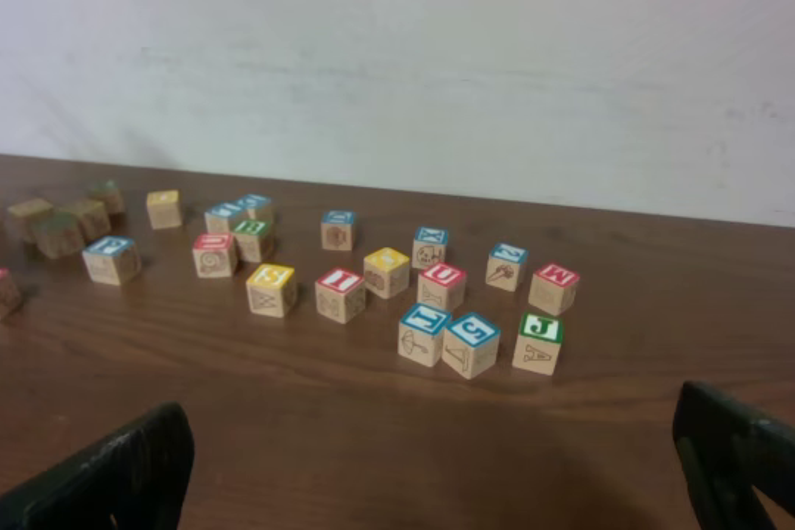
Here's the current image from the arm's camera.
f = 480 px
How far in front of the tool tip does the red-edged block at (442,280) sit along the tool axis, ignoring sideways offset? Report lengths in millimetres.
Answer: 280
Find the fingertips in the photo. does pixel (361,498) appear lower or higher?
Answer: lower
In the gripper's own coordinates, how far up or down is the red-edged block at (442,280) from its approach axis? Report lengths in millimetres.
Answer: down 105
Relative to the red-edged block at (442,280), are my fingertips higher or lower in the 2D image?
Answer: lower
